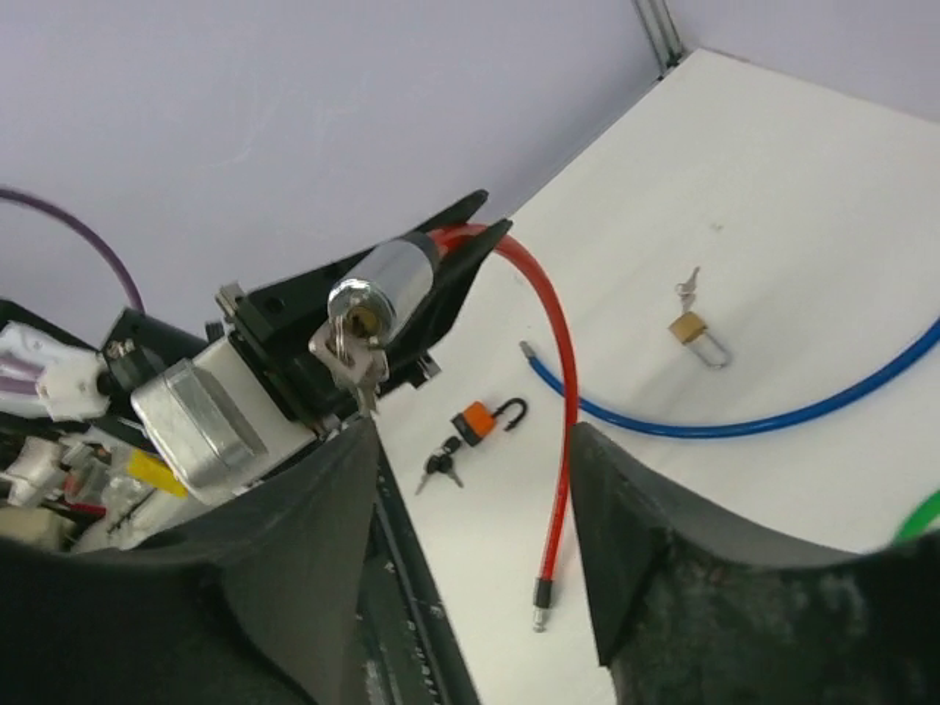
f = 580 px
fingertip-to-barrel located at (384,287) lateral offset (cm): 2.8 left
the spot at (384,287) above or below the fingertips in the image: above
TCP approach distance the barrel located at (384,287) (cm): 5.2
